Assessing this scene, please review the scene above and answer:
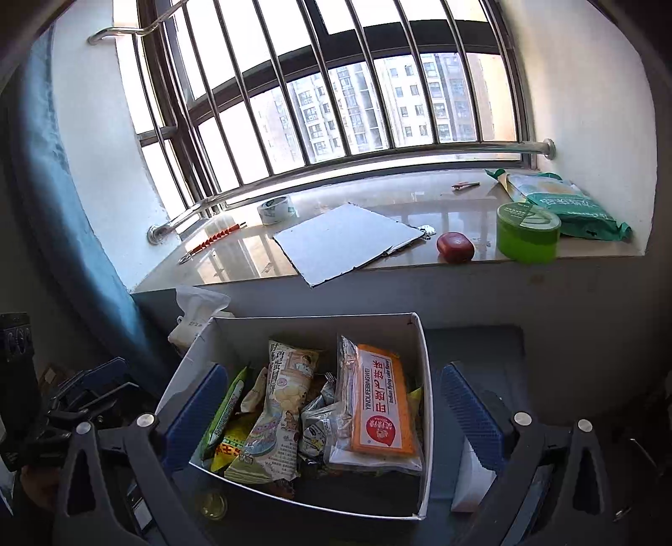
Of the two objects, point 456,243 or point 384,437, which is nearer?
point 384,437

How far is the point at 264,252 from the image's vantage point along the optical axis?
0.505 meters

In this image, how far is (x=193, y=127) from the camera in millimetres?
706

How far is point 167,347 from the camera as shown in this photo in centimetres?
63.5

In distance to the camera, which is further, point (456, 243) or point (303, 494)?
point (456, 243)

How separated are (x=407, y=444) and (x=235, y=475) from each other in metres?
0.172

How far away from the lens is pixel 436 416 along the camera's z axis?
275 millimetres

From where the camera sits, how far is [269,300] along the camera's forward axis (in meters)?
0.439

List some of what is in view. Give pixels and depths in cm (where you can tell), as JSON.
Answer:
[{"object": "small round jar", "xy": [212, 504]}, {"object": "orange flat-cake pack", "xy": [382, 408], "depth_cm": 21.0}, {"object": "green bag", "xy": [563, 204]}]

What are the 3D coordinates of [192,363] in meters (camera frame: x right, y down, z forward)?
(-0.187, 0.098, 0.305)

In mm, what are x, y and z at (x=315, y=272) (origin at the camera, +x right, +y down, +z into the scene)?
(-24, -26, 376)

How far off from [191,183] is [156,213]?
0.617ft

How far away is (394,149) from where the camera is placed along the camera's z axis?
617mm

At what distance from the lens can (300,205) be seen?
0.712 m

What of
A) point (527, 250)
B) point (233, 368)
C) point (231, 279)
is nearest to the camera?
point (527, 250)

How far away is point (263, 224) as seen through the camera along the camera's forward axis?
66.2 cm

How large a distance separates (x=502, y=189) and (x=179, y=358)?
100.3 cm

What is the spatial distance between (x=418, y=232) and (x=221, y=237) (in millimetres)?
546
